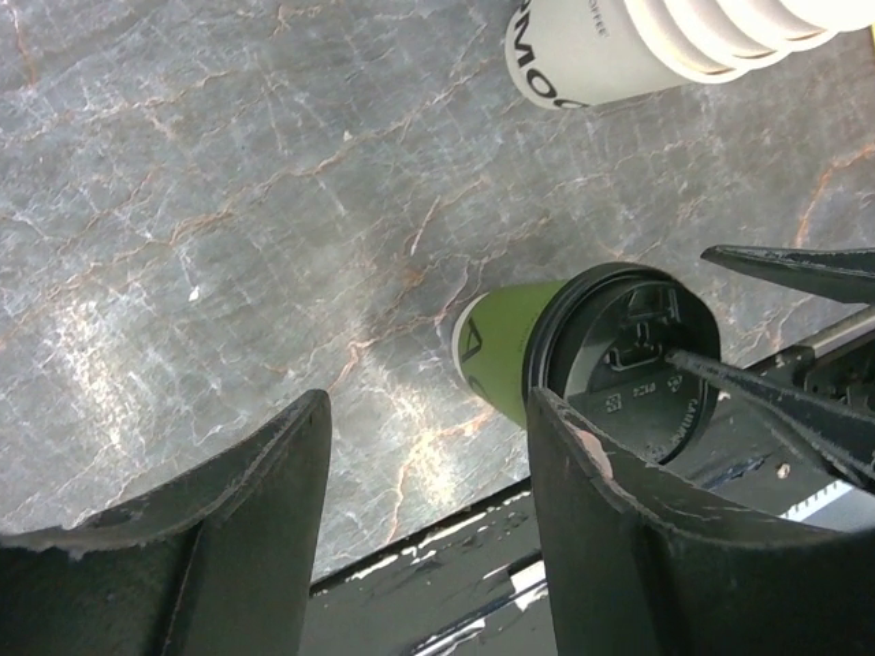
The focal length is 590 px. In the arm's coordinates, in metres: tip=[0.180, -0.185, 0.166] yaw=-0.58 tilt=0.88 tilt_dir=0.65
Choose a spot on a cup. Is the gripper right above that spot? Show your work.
Cup: pixel (576, 335)
Spot straight below the gripper: (313, 346)
Gap right in the picture: about 0.075 m
Gap up in the picture: about 0.011 m
Picture right, in the arm's axes = (cos(yaw), sin(yaw)) = (cos(-0.58), sin(-0.58)) = (0.836, -0.548)
Picture up, in the arm's axes = (-sin(yaw), cos(yaw)) = (0.548, 0.836)
Move = gap right * picture right + gap up * picture up = 0.075 * (0.836, -0.548) + 0.011 * (0.548, 0.836) = (0.069, -0.032) m
Goal = tip + move = (0.180, -0.185) + (0.069, -0.032) = (0.249, -0.217) m
Length of the move = sqrt(0.069^2 + (-0.032)^2) = 0.076 m
Lined up (within 0.02 m)? 0.076 >= 0.02, so no
